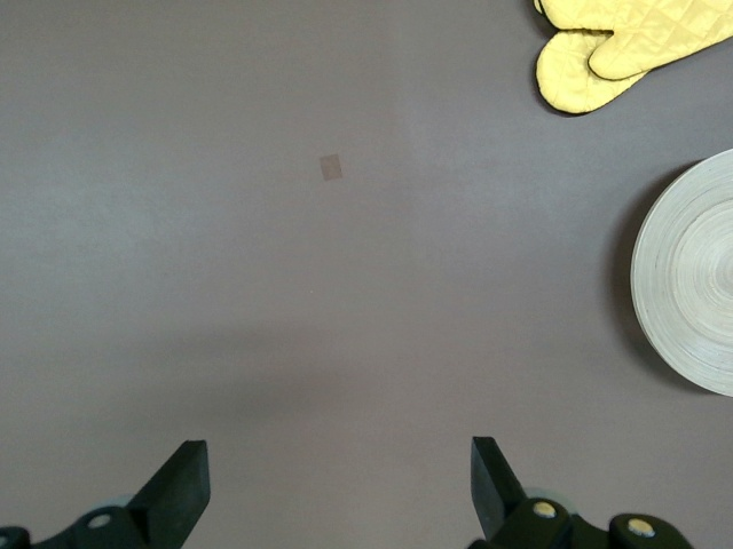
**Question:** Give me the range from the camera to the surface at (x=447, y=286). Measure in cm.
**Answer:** 56.1

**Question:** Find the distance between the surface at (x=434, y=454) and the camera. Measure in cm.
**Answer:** 57.9

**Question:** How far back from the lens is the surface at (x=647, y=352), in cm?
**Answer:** 56.3

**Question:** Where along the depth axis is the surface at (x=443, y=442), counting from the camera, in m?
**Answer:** 0.578

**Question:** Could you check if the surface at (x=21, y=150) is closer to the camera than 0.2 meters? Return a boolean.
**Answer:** False

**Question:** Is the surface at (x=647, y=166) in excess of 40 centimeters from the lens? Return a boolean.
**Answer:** True

